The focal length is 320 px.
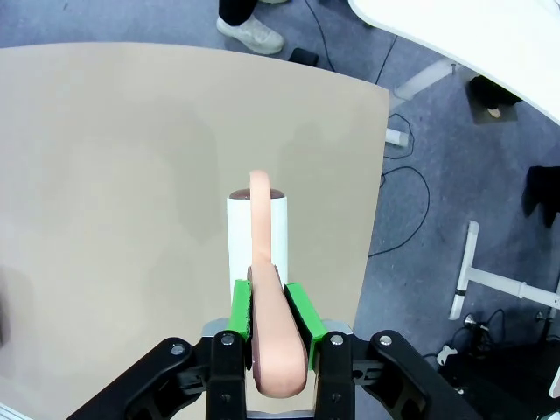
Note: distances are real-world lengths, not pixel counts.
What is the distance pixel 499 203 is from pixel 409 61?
2.705 feet

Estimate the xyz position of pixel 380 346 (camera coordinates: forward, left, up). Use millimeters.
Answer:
(103, -35, -47)

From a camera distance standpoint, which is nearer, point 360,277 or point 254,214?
point 254,214

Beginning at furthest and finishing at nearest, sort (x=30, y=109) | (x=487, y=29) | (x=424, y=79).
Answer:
(x=424, y=79)
(x=487, y=29)
(x=30, y=109)

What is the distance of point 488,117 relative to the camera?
131.6 cm

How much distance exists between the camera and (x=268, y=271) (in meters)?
0.16

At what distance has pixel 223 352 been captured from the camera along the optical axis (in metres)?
0.10

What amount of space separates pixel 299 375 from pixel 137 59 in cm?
39.8

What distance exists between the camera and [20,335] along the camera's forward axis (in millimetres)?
332

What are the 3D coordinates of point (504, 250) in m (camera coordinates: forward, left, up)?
(1.352, -1.157, -0.181)

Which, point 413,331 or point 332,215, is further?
point 413,331

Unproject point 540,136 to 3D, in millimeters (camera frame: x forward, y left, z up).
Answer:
(1373, -1523, 462)

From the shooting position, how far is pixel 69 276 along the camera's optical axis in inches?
13.45

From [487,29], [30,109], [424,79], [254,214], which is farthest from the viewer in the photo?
[424,79]

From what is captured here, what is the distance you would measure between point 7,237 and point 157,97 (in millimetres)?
295

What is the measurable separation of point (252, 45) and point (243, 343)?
122.3cm

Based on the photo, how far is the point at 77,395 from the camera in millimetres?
344

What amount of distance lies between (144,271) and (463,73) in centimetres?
162.7

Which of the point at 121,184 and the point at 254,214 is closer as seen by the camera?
the point at 254,214

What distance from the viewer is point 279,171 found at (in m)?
0.37

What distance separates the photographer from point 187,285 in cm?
36.0

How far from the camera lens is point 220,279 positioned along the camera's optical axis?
0.36m

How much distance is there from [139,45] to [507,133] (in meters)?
1.72
